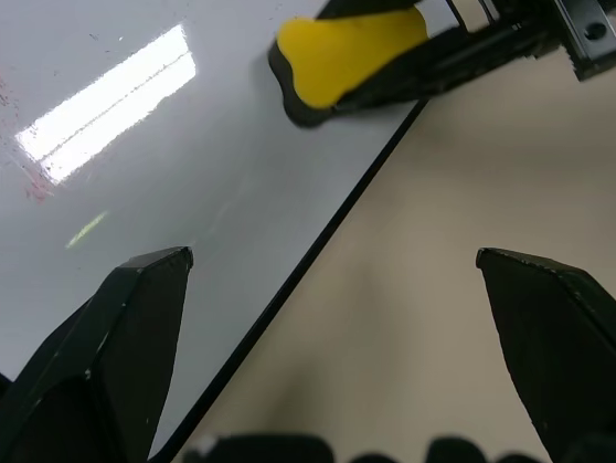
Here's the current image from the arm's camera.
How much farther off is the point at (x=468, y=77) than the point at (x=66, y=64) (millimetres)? 32
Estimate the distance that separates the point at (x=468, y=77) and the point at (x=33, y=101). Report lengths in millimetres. 141
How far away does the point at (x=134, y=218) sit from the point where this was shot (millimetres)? 130
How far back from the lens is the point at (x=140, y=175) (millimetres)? 133
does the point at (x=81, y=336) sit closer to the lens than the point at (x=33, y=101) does Yes
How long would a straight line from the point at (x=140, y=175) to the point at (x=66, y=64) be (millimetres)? 38
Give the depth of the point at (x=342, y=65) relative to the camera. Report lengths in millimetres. 161
